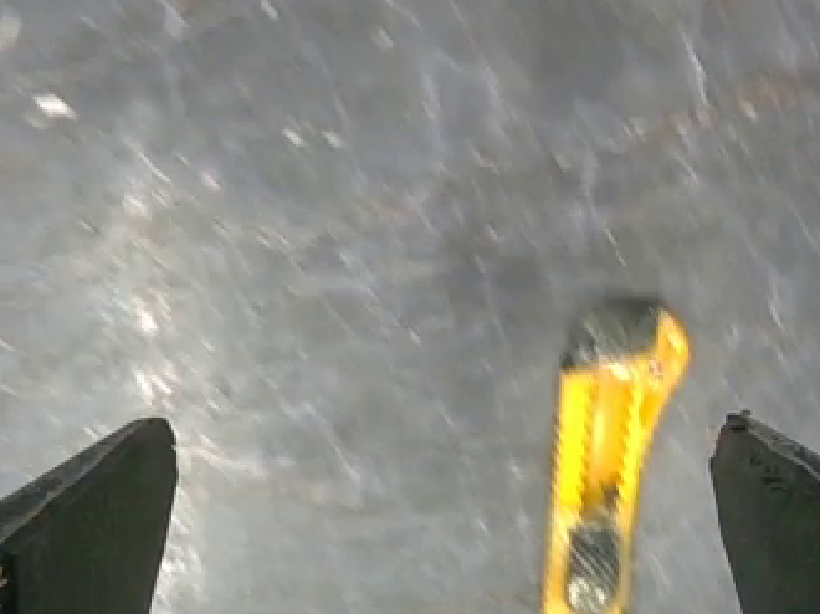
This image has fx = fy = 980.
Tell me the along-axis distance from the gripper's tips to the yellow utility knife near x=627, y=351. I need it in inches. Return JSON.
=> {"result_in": 3.2}
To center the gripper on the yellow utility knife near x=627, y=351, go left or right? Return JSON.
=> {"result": "right"}
